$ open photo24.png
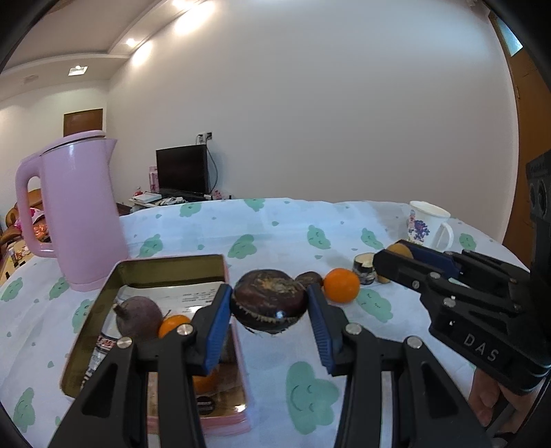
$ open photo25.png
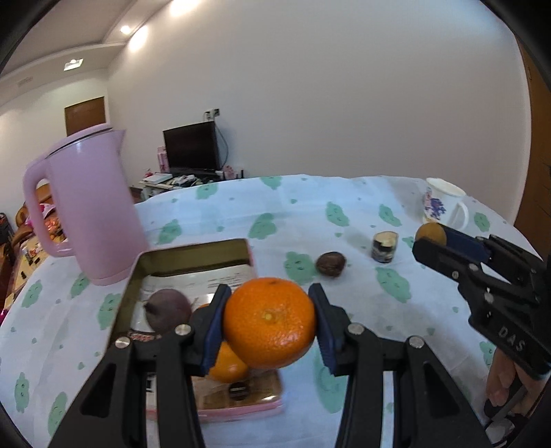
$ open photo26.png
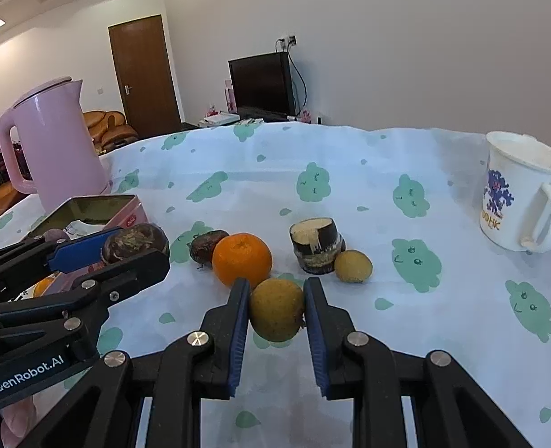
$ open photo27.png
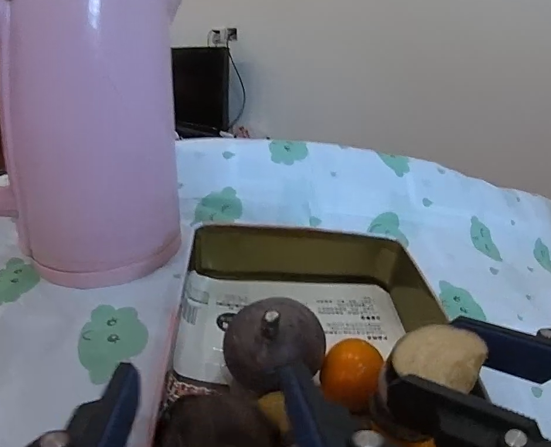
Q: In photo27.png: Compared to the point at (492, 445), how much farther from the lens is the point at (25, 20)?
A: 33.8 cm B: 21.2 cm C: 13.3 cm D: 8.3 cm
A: D: 8.3 cm
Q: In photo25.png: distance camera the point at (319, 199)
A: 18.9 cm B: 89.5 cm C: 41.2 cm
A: C: 41.2 cm
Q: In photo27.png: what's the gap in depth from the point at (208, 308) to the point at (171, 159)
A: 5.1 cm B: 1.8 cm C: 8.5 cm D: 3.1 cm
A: A: 5.1 cm
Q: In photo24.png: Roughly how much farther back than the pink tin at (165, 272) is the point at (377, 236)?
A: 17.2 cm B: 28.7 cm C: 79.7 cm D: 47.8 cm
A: A: 17.2 cm
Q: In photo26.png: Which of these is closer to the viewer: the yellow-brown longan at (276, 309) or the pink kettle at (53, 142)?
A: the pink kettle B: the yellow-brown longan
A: B: the yellow-brown longan
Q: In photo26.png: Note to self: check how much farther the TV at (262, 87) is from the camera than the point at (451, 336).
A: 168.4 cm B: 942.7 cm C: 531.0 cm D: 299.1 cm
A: A: 168.4 cm
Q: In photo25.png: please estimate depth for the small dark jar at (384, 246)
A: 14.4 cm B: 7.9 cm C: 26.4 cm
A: C: 26.4 cm
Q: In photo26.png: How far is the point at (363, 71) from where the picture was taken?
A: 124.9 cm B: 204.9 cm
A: A: 124.9 cm
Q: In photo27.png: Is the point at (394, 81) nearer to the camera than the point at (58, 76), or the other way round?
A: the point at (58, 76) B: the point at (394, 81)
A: A: the point at (58, 76)
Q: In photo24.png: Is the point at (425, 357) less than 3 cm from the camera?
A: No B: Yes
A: A: No
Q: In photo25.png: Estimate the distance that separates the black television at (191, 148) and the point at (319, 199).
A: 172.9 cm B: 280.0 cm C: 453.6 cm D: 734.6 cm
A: A: 172.9 cm
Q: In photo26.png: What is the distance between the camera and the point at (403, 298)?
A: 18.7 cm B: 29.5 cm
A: A: 18.7 cm
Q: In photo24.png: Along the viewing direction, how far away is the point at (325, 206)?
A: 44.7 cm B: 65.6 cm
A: A: 44.7 cm
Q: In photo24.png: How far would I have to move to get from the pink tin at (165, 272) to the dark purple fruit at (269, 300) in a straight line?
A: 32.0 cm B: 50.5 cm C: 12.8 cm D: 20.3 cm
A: D: 20.3 cm
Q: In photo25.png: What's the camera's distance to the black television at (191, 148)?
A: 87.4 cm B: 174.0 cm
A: B: 174.0 cm
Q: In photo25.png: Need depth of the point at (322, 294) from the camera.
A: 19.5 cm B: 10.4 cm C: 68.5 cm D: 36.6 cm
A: B: 10.4 cm
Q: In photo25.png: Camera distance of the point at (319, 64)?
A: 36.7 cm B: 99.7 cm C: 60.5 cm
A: B: 99.7 cm
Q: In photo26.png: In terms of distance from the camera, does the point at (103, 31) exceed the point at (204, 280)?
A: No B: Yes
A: B: Yes
